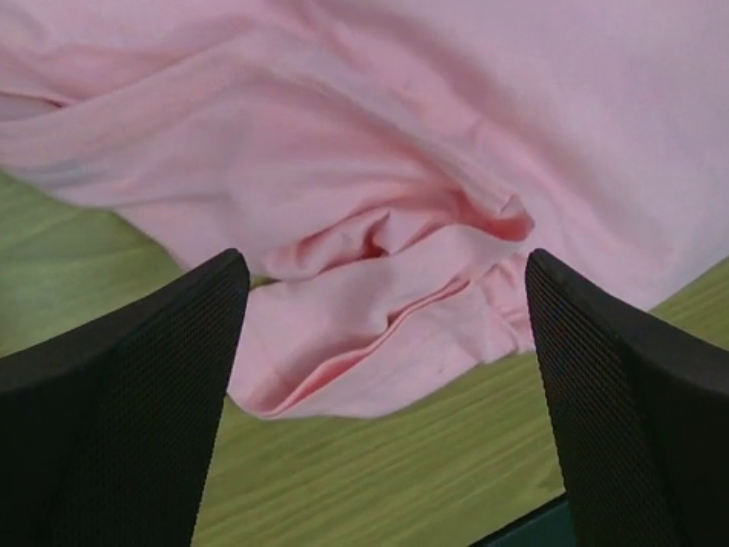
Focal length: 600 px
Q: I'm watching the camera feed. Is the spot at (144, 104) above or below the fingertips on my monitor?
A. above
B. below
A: A. above
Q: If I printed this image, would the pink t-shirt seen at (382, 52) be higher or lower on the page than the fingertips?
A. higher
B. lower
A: A. higher
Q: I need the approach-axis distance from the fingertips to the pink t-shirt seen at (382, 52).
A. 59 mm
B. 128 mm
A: B. 128 mm
